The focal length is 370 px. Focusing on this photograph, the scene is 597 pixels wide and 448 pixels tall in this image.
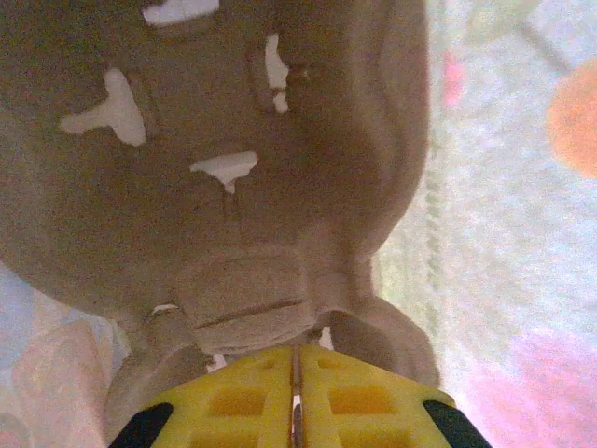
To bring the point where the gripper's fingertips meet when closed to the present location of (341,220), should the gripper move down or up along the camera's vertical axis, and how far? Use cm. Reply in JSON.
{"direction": "up", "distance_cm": 3.7}

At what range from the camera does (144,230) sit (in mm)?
112

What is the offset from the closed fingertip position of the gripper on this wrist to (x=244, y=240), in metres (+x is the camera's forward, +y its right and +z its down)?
(0.017, -0.015, -0.031)

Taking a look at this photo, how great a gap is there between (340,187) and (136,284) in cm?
6.8

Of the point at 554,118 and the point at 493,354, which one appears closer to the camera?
the point at 554,118

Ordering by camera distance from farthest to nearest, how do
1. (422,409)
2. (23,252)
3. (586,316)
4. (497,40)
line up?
1. (586,316)
2. (497,40)
3. (23,252)
4. (422,409)

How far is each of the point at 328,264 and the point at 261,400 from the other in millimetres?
49

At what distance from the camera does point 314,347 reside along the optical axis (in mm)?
86

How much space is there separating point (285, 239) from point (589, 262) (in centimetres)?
18.6

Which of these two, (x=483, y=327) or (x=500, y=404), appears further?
(x=500, y=404)

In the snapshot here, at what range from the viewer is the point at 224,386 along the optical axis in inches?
2.75

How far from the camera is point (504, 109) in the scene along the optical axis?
0.159 m

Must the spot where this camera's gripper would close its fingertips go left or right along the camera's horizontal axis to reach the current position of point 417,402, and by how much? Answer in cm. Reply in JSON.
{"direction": "right", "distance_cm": 2.0}

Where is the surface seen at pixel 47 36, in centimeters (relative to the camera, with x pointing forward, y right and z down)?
(9.7, -6.6, -5.0)

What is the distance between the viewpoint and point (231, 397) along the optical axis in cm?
7.1

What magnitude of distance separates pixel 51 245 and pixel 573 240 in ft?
0.767

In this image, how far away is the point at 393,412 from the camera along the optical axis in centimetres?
6.2

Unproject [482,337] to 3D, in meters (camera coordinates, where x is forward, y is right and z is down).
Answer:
(0.206, 0.108, 0.064)

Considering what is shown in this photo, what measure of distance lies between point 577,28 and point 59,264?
0.214 meters

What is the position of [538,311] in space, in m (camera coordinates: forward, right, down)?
(0.205, 0.139, 0.049)

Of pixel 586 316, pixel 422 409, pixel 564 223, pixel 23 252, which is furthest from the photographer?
pixel 586 316

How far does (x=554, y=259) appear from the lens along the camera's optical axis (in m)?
0.193

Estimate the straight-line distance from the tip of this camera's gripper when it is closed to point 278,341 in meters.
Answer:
0.015

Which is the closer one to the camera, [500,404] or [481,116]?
[481,116]

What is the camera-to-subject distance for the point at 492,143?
0.164m

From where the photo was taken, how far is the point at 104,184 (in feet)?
0.363

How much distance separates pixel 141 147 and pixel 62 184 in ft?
0.082
